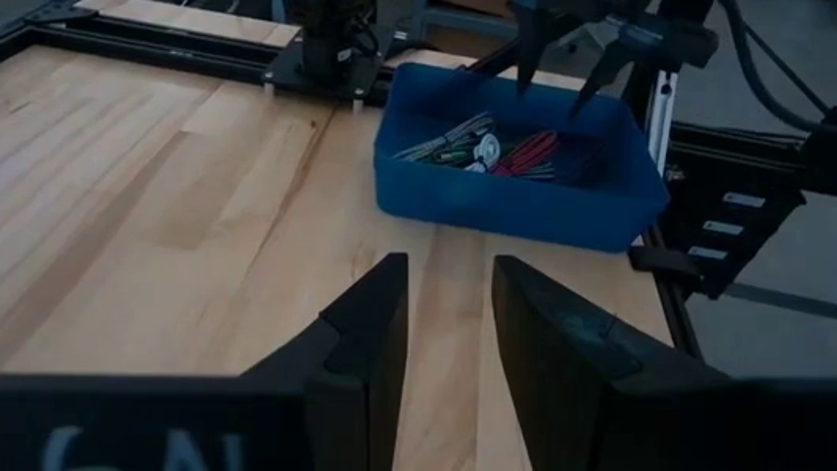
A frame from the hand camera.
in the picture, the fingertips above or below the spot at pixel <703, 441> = Above
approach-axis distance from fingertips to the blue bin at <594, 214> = 30.5 centimetres
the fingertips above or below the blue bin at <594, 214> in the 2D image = Below
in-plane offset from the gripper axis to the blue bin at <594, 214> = Right: 14.8 centimetres; down: 10.9 centimetres
